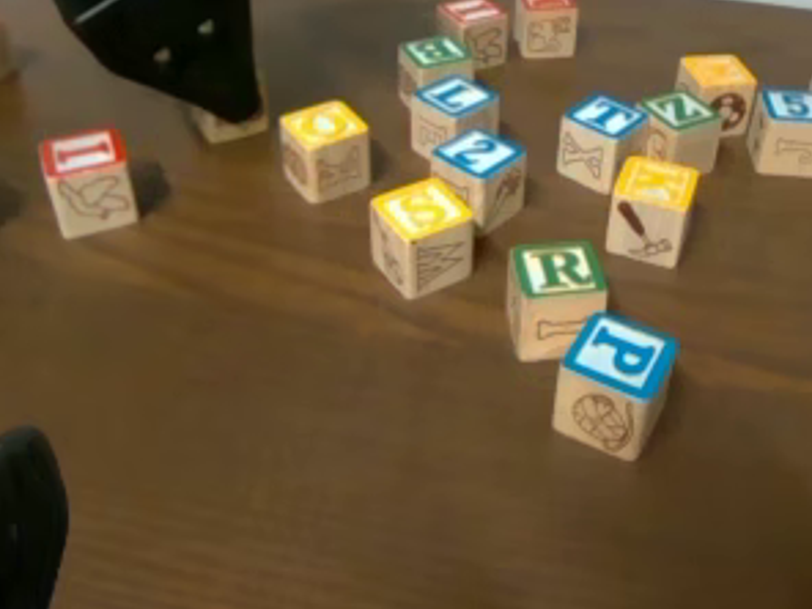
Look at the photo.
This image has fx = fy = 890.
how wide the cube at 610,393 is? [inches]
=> 1.3 inches
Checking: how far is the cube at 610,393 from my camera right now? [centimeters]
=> 27.2 centimeters
